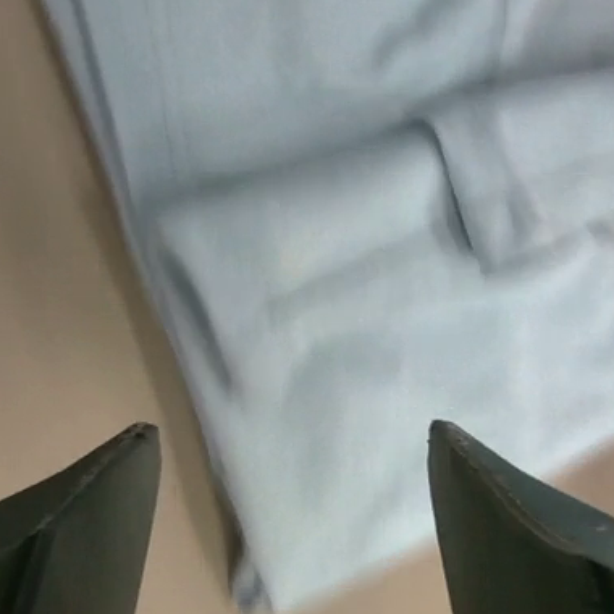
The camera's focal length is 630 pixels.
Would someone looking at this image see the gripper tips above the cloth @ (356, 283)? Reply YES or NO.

NO.

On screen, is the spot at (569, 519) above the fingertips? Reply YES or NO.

NO.

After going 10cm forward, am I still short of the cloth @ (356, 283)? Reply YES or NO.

NO

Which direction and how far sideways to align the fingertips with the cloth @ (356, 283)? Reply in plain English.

Maybe 2.2cm to the right.

